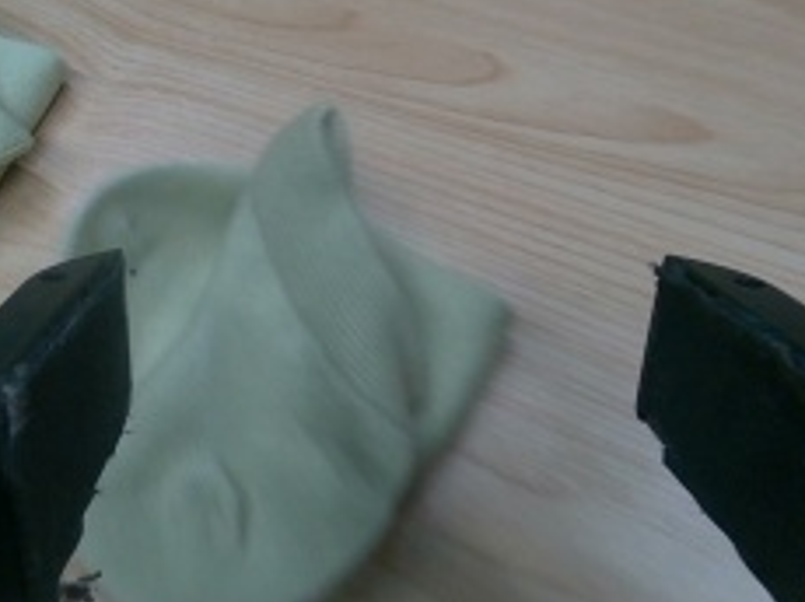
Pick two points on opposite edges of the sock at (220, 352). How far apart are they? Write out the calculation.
Physical span ≈ 8.7 cm
Endpoints: (91, 205), (379, 534)
Apparent span = √((379 − 91)² + (534 − 205)²) = 437 px
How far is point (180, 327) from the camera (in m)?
0.159
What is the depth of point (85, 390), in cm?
8.3
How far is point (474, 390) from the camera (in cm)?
15.0
